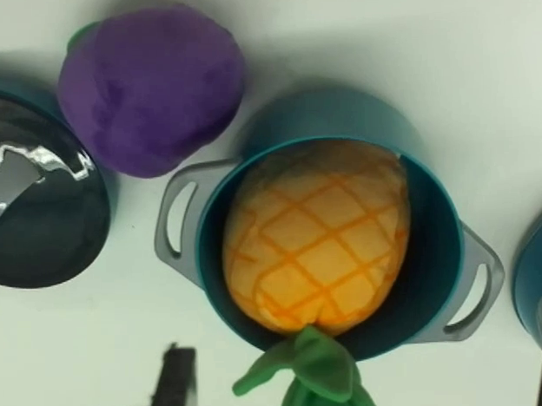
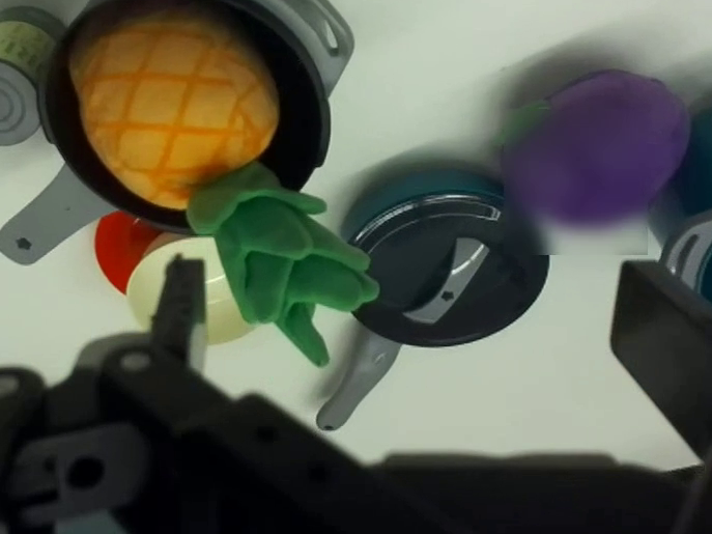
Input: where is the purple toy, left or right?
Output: right
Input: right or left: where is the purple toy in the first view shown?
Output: left
